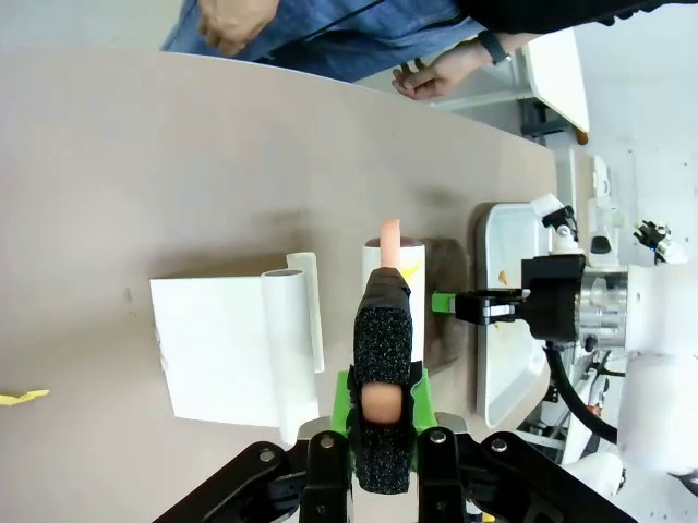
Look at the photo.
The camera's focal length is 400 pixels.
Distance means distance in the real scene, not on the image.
- measured distance the point at (288, 466) to the point at (589, 390): 2.32 meters
- nearer to lens (the point at (651, 197) / the point at (288, 466)): the point at (288, 466)
- the point at (59, 477) camera distance: 0.19 meters
- the point at (560, 102) distance to camera: 0.88 meters
- depth reading for the point at (588, 67): 2.73 meters
